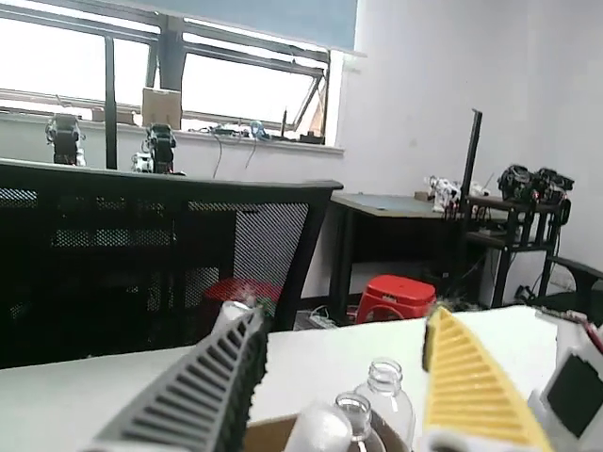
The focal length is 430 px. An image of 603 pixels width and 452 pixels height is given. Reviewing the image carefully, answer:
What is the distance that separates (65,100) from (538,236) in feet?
8.253

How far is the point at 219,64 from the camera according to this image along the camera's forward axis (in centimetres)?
222.9

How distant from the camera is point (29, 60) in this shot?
188.2 cm

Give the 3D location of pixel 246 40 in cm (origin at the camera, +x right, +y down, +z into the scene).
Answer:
(-23.9, -94.0, 222.3)

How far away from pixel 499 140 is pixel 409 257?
3.563 ft

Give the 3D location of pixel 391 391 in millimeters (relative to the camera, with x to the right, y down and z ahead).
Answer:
(87, 149, 377)

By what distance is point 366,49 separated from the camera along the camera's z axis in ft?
8.120

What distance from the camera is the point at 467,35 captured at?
2740 mm

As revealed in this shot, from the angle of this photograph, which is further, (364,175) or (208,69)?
(364,175)

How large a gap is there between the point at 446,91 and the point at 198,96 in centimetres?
158.9

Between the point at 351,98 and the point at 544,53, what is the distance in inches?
53.43

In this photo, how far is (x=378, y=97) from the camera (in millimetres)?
2594

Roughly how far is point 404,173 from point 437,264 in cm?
61.9

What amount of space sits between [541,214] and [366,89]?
1190 millimetres

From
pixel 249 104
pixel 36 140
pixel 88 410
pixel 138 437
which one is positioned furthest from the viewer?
pixel 249 104

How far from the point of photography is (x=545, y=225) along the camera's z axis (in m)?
2.350

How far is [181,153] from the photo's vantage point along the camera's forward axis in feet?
7.141

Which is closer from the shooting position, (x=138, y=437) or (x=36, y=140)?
(x=138, y=437)

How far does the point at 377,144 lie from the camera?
267.6cm

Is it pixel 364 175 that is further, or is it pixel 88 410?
pixel 364 175

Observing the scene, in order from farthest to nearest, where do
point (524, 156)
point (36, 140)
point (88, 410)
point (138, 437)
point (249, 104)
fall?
point (524, 156)
point (249, 104)
point (36, 140)
point (88, 410)
point (138, 437)

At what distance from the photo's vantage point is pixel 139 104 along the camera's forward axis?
2.080 metres

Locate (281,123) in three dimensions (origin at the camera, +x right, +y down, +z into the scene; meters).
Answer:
(-0.064, -0.559, 2.444)
